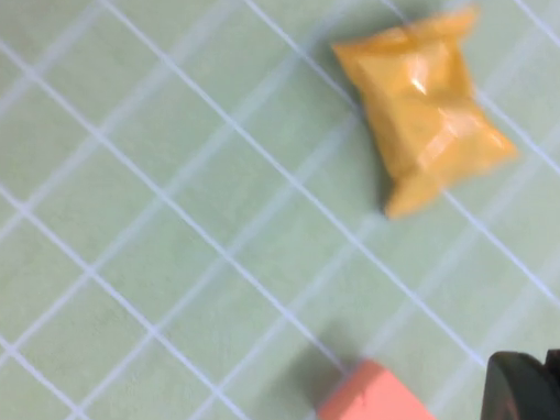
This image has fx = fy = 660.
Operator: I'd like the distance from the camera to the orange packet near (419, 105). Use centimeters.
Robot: 29.1 centimeters from the camera.
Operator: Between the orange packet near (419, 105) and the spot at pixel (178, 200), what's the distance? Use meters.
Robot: roughly 0.116 meters
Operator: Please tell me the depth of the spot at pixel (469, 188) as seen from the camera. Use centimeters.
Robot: I'd estimate 32.1 centimeters.
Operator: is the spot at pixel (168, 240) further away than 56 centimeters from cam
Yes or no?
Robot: no
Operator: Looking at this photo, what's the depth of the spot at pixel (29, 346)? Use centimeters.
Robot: Roughly 29.5 centimeters.
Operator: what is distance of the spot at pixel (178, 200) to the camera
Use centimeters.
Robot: Estimated at 30.8 centimeters.
